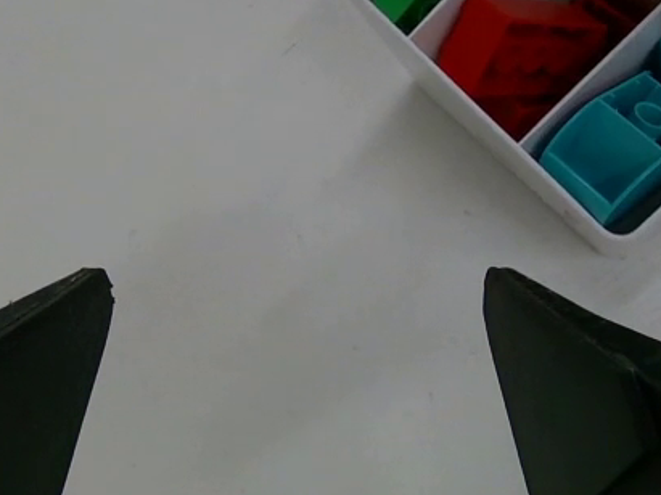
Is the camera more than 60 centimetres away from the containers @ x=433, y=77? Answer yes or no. no
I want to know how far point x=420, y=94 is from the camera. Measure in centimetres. Around 33.5 centimetres.
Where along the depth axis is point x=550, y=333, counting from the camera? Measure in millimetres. Close to 109 millimetres.
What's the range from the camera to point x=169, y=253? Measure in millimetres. I'd estimate 381 millimetres.
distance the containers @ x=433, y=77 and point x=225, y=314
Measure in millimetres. 187 millimetres
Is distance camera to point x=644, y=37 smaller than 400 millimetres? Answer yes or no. yes
